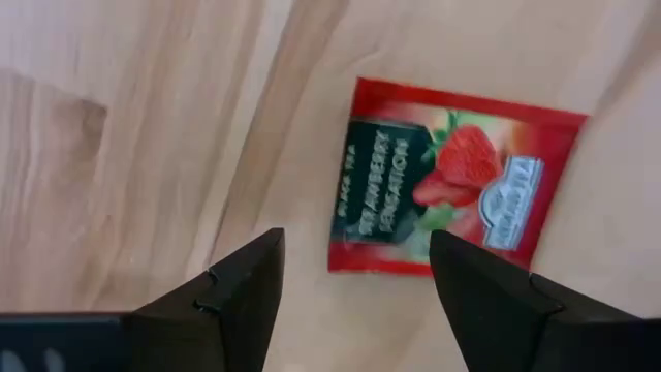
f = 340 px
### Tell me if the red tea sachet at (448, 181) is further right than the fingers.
yes

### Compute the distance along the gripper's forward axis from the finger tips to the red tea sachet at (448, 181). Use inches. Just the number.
0.4

